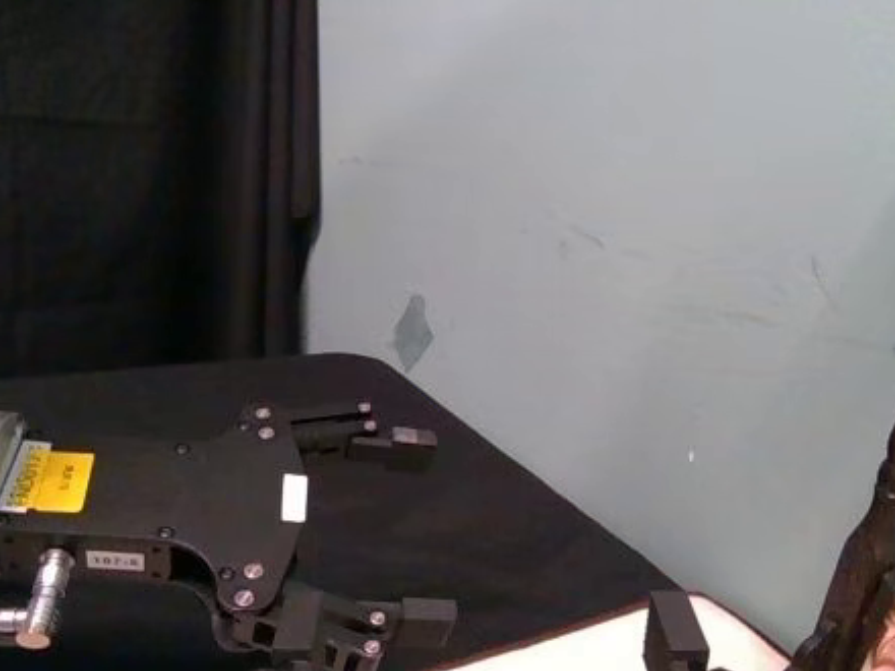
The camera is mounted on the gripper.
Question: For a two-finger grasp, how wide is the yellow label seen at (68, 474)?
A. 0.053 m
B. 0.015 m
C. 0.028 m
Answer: B. 0.015 m

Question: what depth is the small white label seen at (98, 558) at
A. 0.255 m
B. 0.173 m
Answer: A. 0.255 m

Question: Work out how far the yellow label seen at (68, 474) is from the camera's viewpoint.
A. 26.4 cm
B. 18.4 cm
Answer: A. 26.4 cm

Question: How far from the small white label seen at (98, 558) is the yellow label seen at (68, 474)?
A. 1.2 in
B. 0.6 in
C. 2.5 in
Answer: A. 1.2 in

